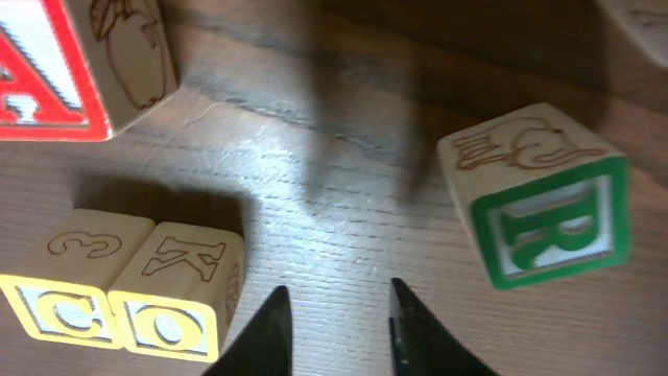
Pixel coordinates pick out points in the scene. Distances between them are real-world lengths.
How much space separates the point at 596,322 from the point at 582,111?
9.3 centimetres

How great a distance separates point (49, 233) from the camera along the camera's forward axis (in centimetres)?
10.4

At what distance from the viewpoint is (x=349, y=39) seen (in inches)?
3.24

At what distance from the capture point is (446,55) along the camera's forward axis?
0.083 meters

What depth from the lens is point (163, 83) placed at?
0.274 ft

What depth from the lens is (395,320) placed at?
3.21 inches

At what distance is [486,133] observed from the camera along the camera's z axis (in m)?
0.087

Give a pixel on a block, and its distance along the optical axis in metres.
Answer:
(43, 72), 0.060 metres

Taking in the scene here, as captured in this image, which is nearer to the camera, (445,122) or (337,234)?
(445,122)

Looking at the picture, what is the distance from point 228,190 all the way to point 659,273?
0.149 m

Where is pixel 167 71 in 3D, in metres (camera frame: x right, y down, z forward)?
(-0.041, -0.029, 0.085)

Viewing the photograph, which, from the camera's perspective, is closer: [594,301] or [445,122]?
[445,122]

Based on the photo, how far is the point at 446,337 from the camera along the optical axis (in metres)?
0.063

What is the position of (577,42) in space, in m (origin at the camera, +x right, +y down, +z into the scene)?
(0.059, -0.034, 0.080)

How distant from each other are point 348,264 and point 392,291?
0.039 metres

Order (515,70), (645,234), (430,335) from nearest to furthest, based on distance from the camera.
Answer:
1. (430,335)
2. (515,70)
3. (645,234)

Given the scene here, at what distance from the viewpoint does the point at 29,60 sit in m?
0.059

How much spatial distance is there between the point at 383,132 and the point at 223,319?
0.075 m
